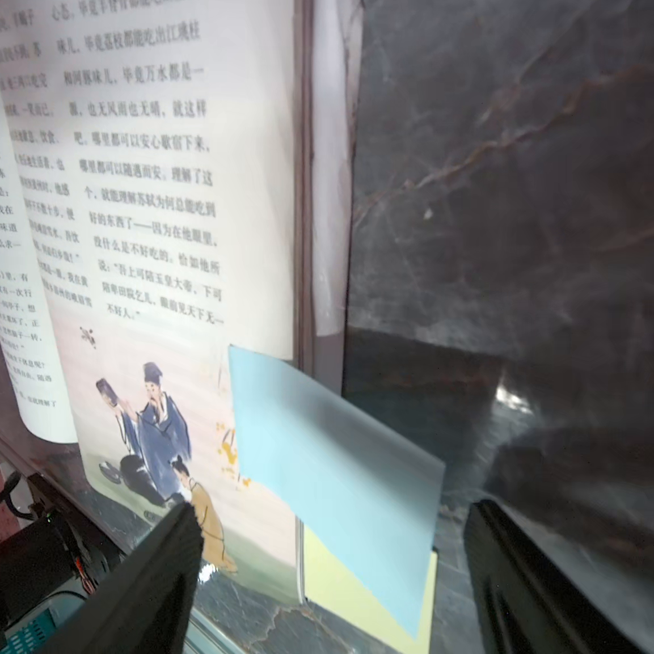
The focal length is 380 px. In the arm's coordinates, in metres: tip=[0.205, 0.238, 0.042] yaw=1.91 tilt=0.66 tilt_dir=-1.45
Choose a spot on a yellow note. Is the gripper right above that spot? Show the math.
Yellow note: pixel (357, 586)
Spot straight below the gripper: (397, 450)
Offset right in the image ≈ -0.011 m
Offset up in the image ≈ -0.062 m
Image right, in the arm's axes = (cos(yaw), sin(yaw)) = (cos(1.91), sin(1.91)) = (-0.333, 0.943)
Image up, in the arm's axes = (-sin(yaw), cos(yaw)) = (-0.943, -0.333)
Move = offset right · image right + offset up · image up = -0.011 · (-0.333, 0.943) + (-0.062) · (-0.943, -0.333) = (0.062, 0.010) m
New position = tip + move = (0.205, 0.238) + (0.062, 0.010) = (0.267, 0.248) m
Length of the move = √(0.062² + 0.010²) = 0.063 m
Lined up (within 0.02 m)? 0.063 ≥ 0.02, so no
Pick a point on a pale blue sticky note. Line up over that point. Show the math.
Pale blue sticky note: pixel (321, 474)
Spot straight below the gripper: (397, 450)
Offset right in the image ≈ -0.022 m
Offset up in the image ≈ -0.012 m
Image right, in the arm's axes = (cos(yaw), sin(yaw)) = (cos(1.91), sin(1.91)) = (-0.333, 0.943)
Image up, in the arm's axes = (-sin(yaw), cos(yaw)) = (-0.943, -0.333)
Move = offset right · image right + offset up · image up = -0.022 · (-0.333, 0.943) + (-0.012) · (-0.943, -0.333) = (0.019, -0.017) m
New position = tip + move = (0.205, 0.238) + (0.019, -0.017) = (0.224, 0.221) m
Length of the move = √(0.019² + (-0.017)²) = 0.025 m
Lined up before the move (within 0.02 m)? 0.025 ≥ 0.02, so no
